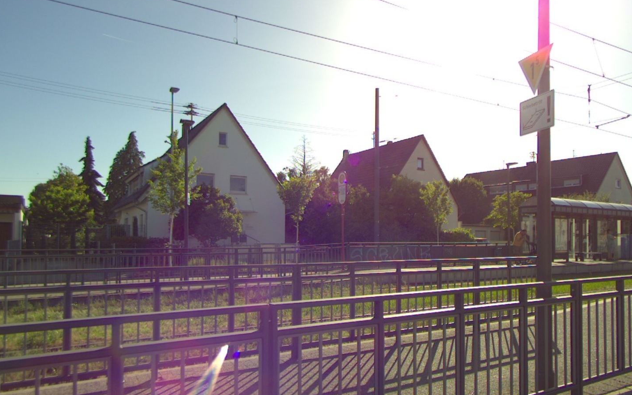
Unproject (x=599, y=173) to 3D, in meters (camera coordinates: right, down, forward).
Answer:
(34.62, -2.78, 53.76)

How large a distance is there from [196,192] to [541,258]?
17.6 meters

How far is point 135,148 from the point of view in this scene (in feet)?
171

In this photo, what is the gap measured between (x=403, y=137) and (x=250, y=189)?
54.6 ft

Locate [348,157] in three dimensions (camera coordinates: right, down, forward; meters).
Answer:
(3.38, -4.01, 45.87)

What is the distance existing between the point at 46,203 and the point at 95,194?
107 feet

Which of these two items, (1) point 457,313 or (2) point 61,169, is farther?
(2) point 61,169

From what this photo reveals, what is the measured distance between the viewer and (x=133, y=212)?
30424 mm

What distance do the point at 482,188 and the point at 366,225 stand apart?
3834 cm

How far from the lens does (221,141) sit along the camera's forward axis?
2899 centimetres

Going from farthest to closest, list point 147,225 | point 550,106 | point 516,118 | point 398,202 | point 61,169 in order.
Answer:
point 61,169, point 398,202, point 147,225, point 516,118, point 550,106

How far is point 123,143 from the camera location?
51230 millimetres

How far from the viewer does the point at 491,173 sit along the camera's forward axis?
68319 mm

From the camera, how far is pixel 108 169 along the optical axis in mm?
49947

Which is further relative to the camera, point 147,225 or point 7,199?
point 7,199

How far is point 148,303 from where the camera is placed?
28.2 ft

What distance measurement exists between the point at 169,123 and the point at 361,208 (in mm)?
14576

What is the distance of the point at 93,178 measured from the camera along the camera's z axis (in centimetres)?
6136

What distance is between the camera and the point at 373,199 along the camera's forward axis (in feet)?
93.6

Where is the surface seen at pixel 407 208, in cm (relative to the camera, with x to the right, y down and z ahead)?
(719, 85, 3444)

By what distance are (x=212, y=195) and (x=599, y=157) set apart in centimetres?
5306

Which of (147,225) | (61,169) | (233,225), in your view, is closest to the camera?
(233,225)

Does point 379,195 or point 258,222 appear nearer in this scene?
point 258,222
